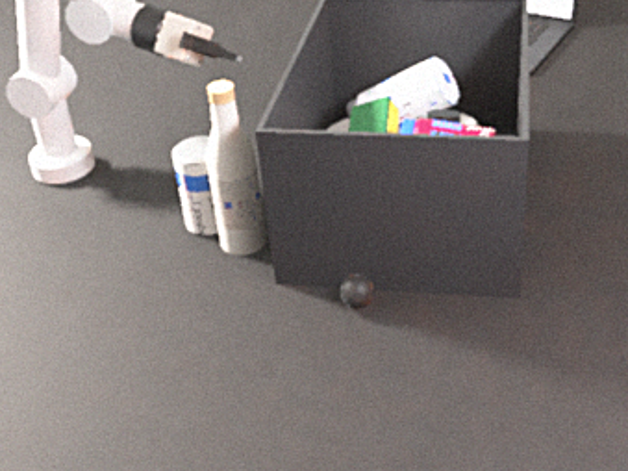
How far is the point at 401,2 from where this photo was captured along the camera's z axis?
1.284 m

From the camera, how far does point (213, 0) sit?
190.7cm

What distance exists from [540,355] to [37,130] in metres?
0.789

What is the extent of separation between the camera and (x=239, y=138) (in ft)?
3.599

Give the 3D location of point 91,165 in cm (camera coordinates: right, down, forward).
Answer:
(-33.7, -10.7, 137.9)

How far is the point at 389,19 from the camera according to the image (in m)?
1.303

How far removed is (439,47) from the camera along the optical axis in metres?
1.314

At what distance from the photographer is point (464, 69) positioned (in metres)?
1.328

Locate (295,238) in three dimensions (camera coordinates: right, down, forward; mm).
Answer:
(-22, 2, 1079)

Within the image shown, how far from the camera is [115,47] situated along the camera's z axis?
1.748 metres

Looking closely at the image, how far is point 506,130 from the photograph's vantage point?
1.372m

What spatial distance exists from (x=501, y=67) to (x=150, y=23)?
51.3cm

